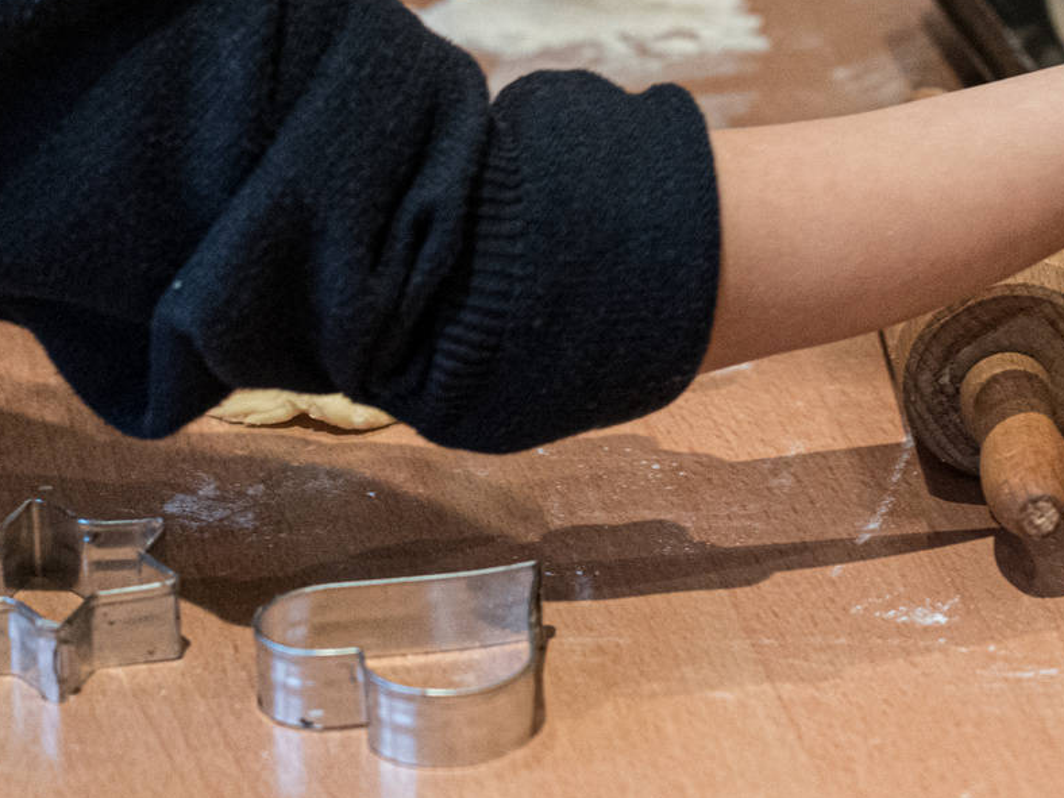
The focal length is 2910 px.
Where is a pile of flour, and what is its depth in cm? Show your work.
Pixel: (605, 12)
Opposite edges: (420, 12), (759, 16)
Apparent size = sqrt((759 - 420)^2 + (16 - 12)^2) = 339 px
Real size: about 10.7 cm
Depth = focal length * real size / apparent size = 2910 * 10.7 / 339 = 91.8 cm
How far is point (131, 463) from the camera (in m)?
0.738
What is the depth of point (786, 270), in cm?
66.2
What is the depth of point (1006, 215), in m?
0.670
